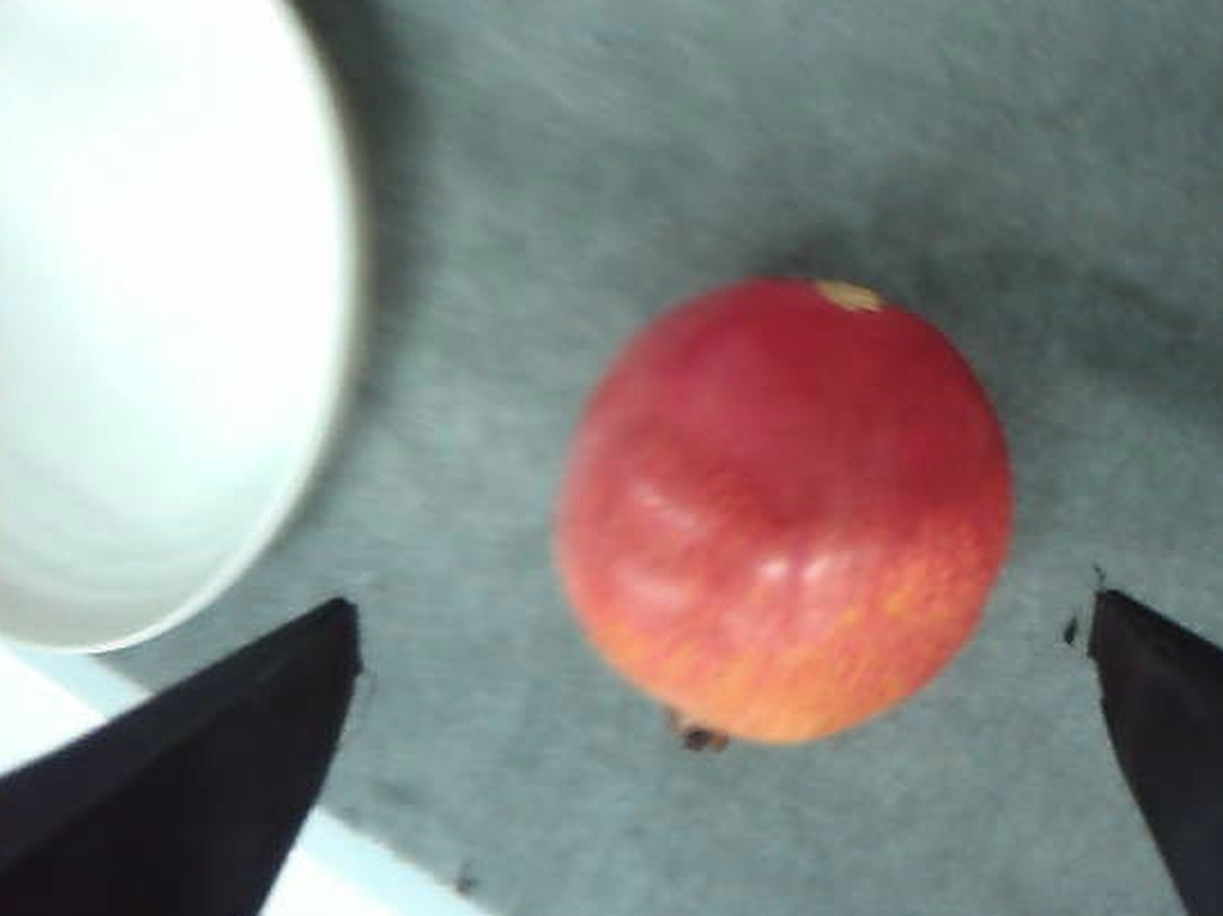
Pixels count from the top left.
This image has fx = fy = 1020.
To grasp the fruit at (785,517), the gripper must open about 7.6 cm.
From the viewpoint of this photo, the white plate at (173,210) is 27.3 cm away.
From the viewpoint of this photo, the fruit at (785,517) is 14.7 cm away.
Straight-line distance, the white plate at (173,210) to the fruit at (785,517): 21.0 cm.
